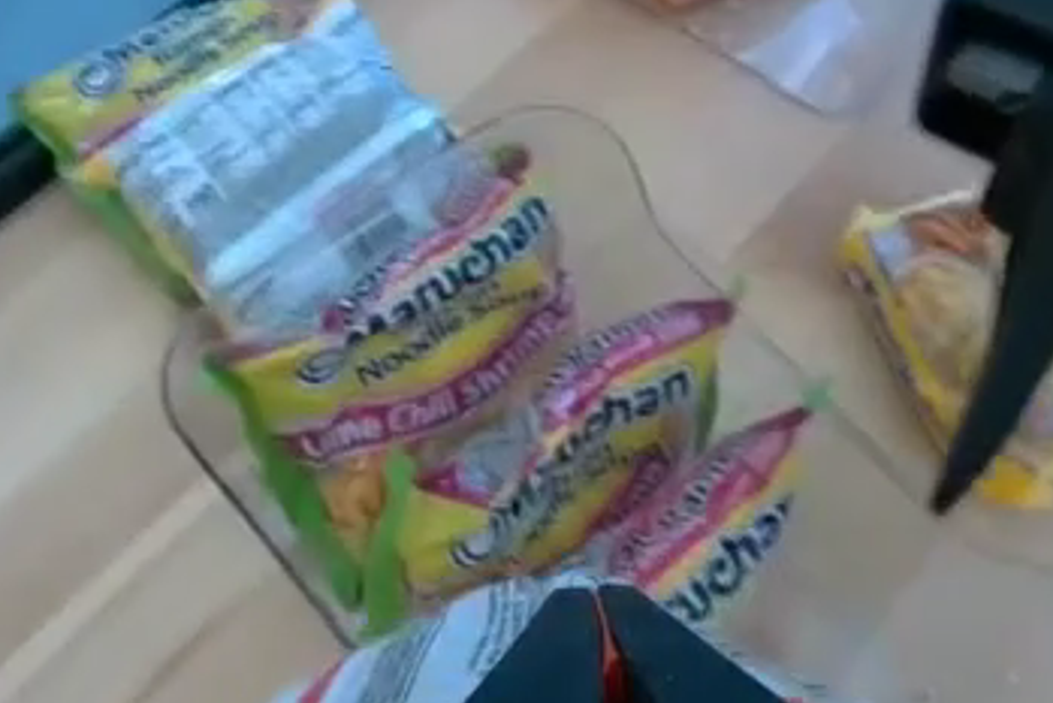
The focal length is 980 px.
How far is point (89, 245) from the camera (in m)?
0.411
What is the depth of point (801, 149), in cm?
45.9
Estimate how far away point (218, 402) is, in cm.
39.2
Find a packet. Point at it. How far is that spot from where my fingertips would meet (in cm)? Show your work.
Where the fingertips would meet: at (588, 624), depth ≈ 11.0 cm
Packet: at (559, 472), depth ≈ 27.9 cm
Ahead = object depth − fingertip depth = 27.9 − 11.0 = 16.9 cm
Right of the fingertips ≈ 0.7 cm
Down from the fingertips ≈ -1.4 cm
Distance = √(ahead² + right² + down²) = √(16.9² + 0.7² + (-1.4)²) = 17.0 cm
